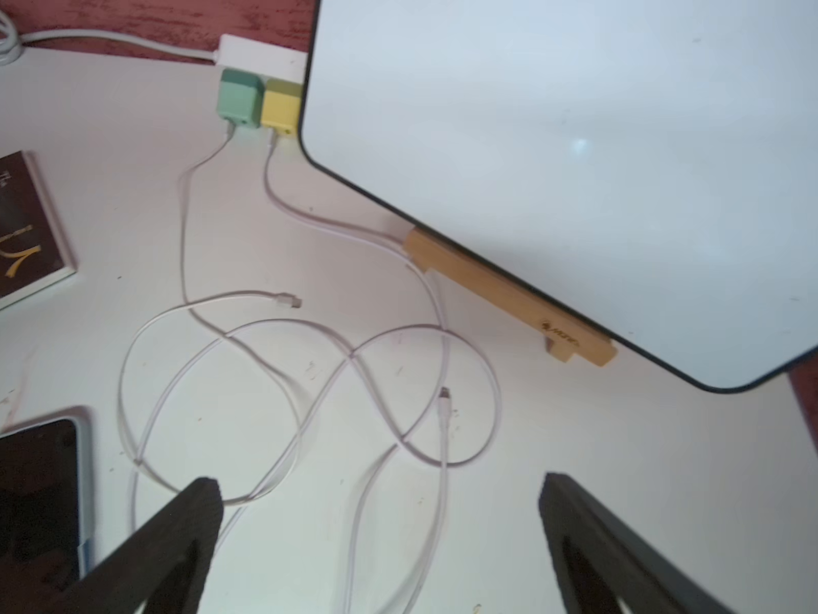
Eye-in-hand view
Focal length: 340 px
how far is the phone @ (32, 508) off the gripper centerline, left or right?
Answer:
257 millimetres to the left
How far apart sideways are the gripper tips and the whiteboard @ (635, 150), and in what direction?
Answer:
165 millimetres to the right
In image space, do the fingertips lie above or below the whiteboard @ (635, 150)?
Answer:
below
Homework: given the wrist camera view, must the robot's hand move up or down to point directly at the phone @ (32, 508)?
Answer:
down
